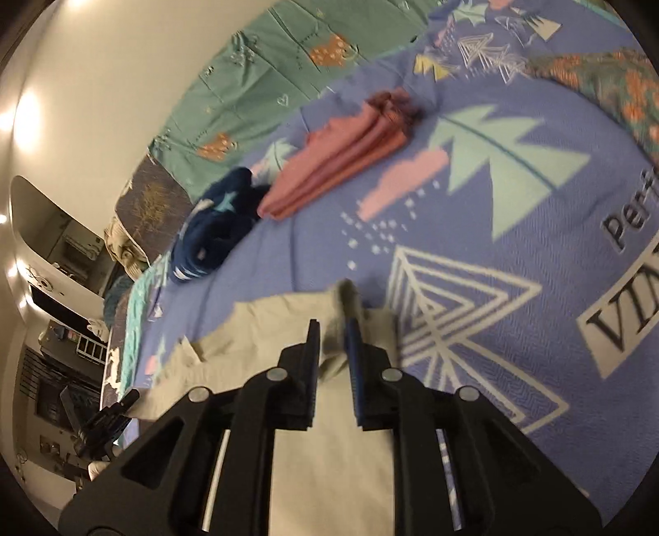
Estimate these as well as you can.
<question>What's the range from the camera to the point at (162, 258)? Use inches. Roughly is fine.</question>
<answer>About 31 inches.</answer>
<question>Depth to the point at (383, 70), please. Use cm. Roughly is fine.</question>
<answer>Depth: 44 centimeters.</answer>
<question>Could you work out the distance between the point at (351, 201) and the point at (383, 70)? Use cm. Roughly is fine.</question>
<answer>Just about 44 centimeters.</answer>
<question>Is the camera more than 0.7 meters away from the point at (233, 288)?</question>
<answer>no</answer>
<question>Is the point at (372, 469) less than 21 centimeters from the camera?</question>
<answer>yes</answer>
